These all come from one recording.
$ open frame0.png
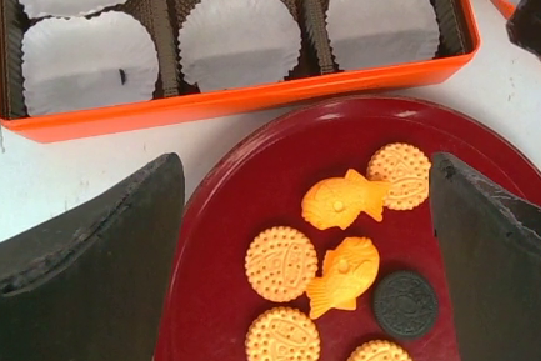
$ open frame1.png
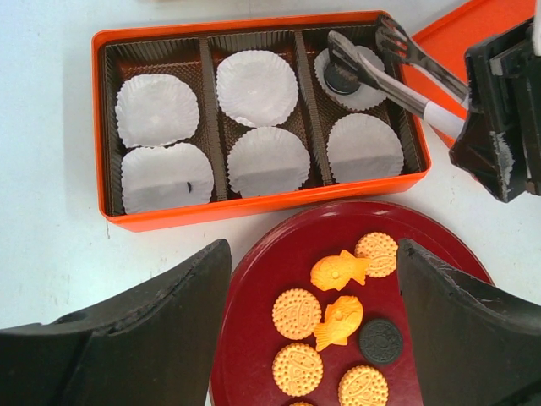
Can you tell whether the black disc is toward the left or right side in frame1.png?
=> right
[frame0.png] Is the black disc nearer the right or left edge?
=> right
